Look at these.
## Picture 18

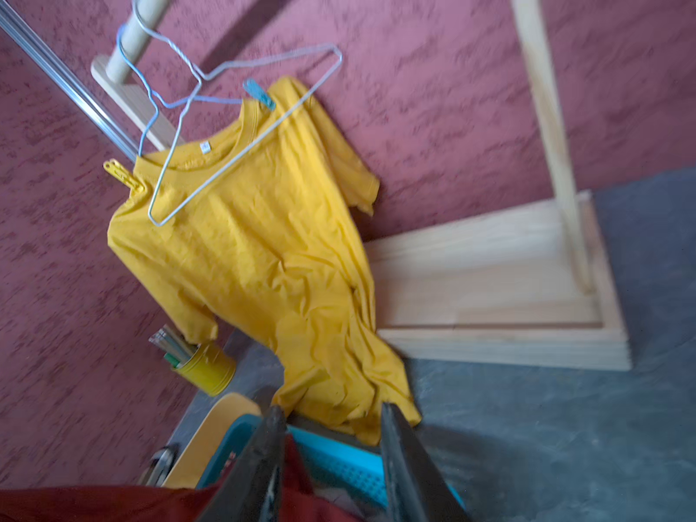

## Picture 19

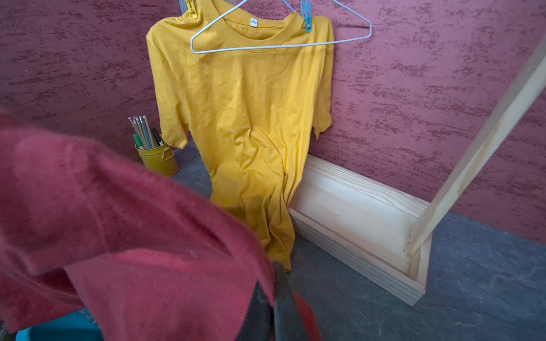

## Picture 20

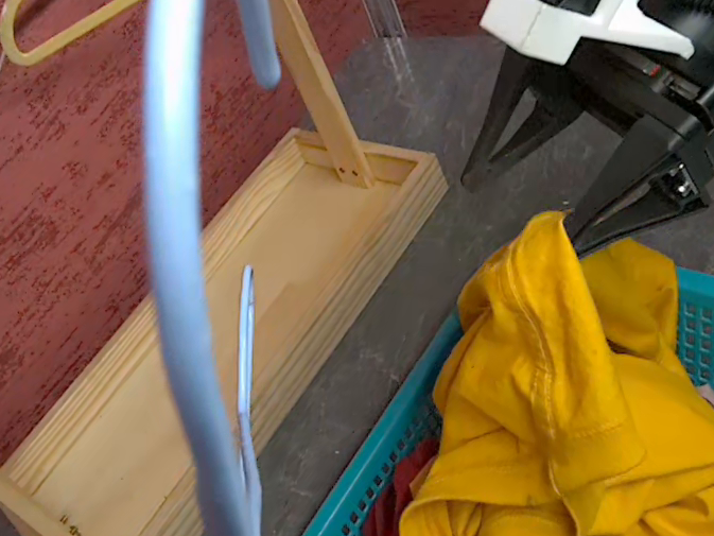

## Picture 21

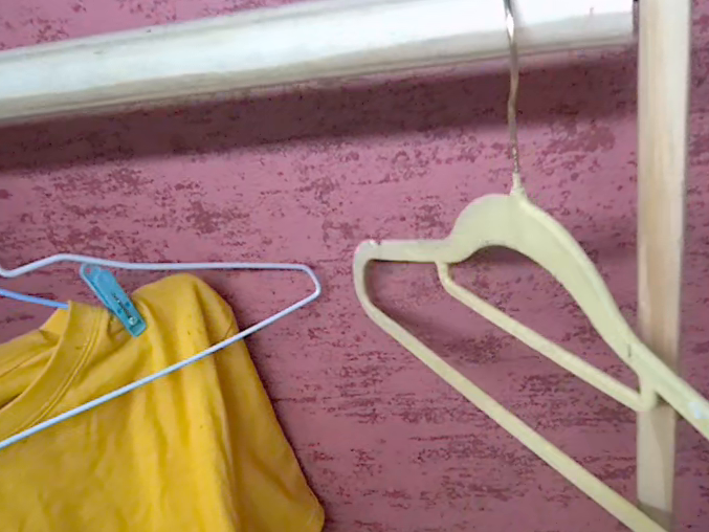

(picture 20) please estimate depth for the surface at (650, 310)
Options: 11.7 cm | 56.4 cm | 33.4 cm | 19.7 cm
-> 56.4 cm
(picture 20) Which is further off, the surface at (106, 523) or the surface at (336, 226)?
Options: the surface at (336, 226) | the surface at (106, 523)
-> the surface at (336, 226)
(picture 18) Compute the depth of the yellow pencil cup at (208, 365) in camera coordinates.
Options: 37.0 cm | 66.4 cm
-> 66.4 cm
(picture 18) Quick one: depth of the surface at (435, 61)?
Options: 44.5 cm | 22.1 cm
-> 44.5 cm
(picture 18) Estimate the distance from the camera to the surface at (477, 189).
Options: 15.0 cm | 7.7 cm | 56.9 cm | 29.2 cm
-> 56.9 cm
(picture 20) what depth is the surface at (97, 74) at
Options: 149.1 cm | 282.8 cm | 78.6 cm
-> 78.6 cm
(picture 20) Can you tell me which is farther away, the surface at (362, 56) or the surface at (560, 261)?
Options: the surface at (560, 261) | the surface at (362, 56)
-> the surface at (362, 56)
